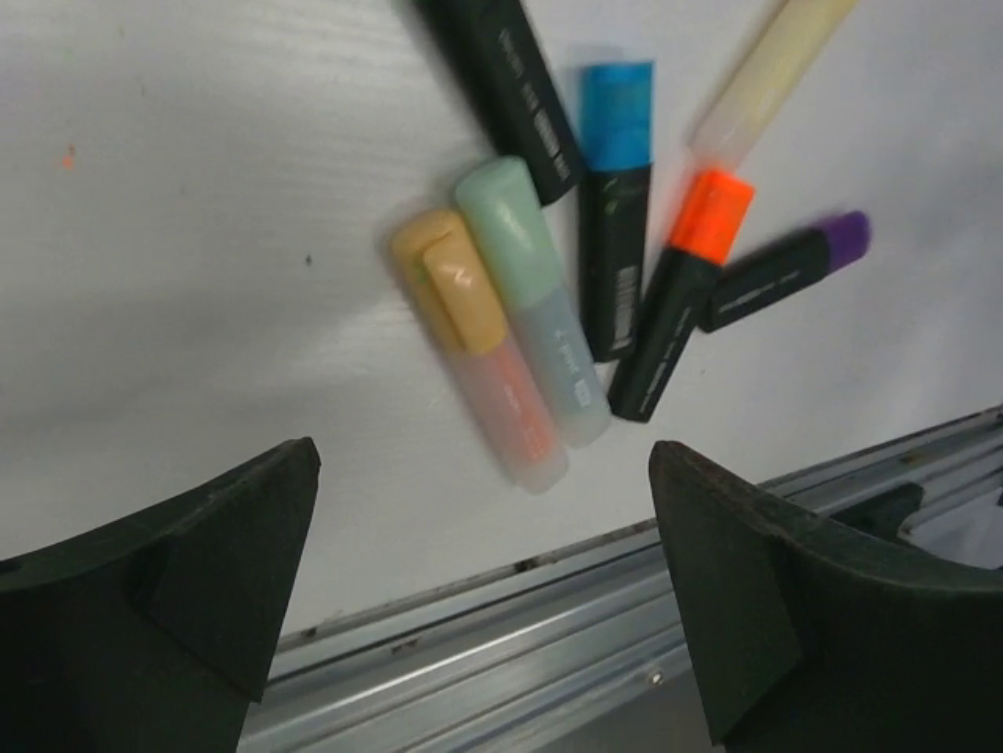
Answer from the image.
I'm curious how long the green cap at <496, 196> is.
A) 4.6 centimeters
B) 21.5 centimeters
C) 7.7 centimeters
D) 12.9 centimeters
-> A) 4.6 centimeters
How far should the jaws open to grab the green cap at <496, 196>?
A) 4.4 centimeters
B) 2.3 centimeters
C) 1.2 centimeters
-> B) 2.3 centimeters
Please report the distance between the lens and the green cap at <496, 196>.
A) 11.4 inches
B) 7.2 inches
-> B) 7.2 inches
